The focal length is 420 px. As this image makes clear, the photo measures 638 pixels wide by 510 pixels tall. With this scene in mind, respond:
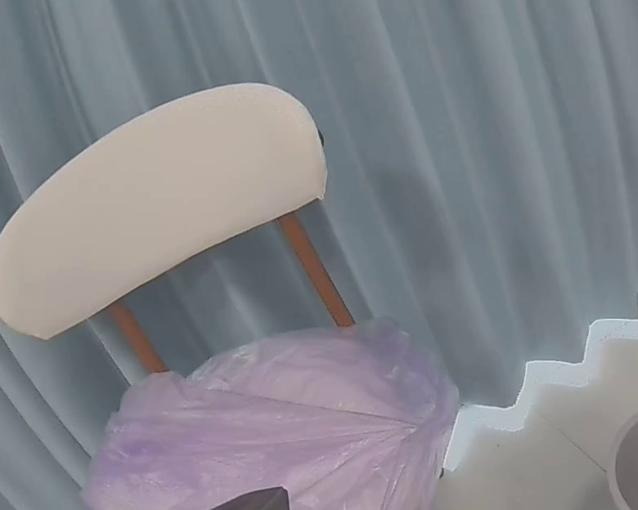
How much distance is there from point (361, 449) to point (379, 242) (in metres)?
0.470

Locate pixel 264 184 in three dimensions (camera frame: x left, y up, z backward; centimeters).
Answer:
(6.9, 8.6, -54.1)

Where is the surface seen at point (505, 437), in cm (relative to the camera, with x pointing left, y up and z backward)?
(-37.6, -39.5, -78.7)

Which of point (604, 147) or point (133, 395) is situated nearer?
point (133, 395)

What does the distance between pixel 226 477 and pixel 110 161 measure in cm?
43.9

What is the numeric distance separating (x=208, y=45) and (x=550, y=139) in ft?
2.095

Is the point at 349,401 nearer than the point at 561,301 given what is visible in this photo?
Yes

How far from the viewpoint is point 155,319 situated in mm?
735

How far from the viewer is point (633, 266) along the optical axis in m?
0.797

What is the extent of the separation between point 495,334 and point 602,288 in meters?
0.324

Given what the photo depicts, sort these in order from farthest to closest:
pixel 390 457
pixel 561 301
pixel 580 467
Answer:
pixel 561 301 > pixel 580 467 > pixel 390 457

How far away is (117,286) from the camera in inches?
24.71

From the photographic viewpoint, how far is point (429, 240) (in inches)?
30.39

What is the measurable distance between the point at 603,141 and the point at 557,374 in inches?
22.08

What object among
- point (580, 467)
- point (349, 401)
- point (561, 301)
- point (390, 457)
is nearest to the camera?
point (390, 457)

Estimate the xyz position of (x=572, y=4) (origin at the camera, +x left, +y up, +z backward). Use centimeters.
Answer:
(-44.7, 50.7, -65.0)

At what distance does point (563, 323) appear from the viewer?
32.02 inches

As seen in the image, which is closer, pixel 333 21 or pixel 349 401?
pixel 349 401

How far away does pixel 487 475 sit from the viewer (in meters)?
0.725

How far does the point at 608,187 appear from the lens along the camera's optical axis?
754 millimetres

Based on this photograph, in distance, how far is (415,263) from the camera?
0.789 metres

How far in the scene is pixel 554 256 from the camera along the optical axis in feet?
2.524

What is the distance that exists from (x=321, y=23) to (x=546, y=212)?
54.8 cm
